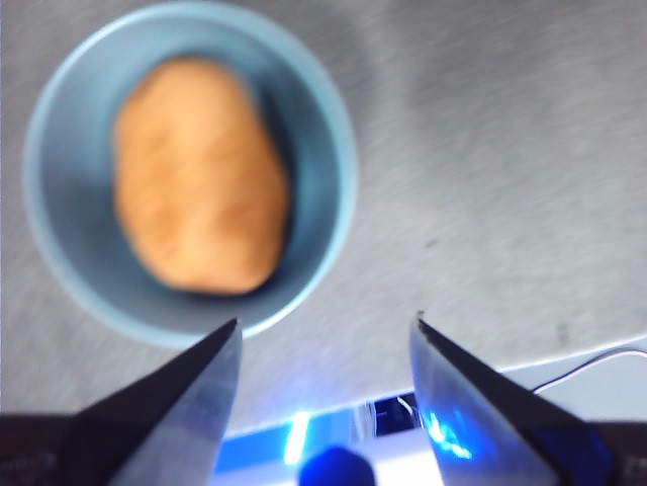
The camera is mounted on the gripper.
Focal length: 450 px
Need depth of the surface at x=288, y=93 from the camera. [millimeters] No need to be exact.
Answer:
184 mm
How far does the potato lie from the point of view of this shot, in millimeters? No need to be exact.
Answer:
167 mm
